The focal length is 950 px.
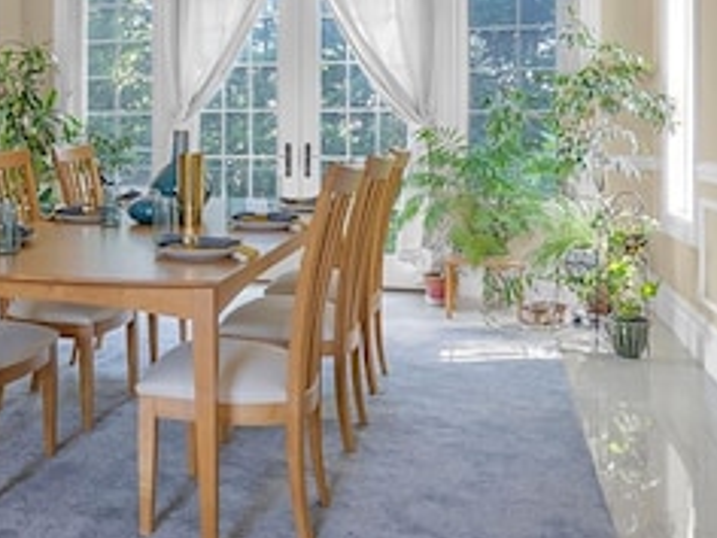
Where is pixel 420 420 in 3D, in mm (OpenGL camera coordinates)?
(205, -571, -3971)

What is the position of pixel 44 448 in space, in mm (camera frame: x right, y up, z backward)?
(-1099, -635, -3288)

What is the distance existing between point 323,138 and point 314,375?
4.19 meters

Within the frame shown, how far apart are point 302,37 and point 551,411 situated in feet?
11.7

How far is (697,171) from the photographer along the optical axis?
5.23 metres

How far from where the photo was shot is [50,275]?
247cm

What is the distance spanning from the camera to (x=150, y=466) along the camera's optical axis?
2.58 m

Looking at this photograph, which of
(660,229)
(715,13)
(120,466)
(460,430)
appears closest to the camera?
(120,466)

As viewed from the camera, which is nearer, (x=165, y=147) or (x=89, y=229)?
(x=89, y=229)

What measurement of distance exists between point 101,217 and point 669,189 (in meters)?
3.73

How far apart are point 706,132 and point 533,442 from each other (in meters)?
2.07

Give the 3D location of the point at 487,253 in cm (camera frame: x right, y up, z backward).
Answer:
(72, 12, -610)

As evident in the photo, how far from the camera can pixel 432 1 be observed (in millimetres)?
6536

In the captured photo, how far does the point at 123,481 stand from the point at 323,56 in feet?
14.4

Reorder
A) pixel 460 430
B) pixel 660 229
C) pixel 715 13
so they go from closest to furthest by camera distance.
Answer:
pixel 460 430
pixel 715 13
pixel 660 229

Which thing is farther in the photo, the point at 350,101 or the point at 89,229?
the point at 350,101

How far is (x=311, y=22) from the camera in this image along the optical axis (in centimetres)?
678

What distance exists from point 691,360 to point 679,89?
5.43 ft

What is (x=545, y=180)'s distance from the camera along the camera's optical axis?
640 cm

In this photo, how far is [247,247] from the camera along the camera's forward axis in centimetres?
303

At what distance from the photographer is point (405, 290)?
274 inches

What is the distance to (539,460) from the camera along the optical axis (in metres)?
3.61

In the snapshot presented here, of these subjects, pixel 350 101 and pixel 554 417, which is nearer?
pixel 554 417
